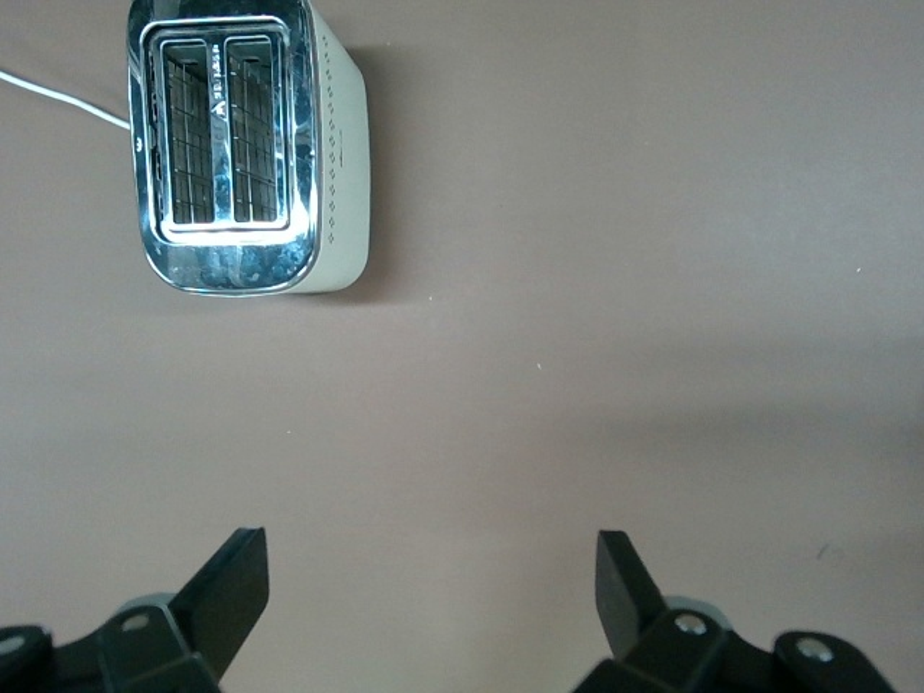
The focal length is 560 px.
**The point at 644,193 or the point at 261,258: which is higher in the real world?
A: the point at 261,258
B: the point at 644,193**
A: the point at 261,258

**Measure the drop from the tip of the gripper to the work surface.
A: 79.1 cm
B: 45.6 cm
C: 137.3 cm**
B: 45.6 cm

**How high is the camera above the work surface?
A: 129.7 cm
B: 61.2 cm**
B: 61.2 cm

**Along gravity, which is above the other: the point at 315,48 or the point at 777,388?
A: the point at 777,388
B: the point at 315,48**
B: the point at 315,48

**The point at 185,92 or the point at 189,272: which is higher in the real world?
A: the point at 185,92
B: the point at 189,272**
B: the point at 189,272

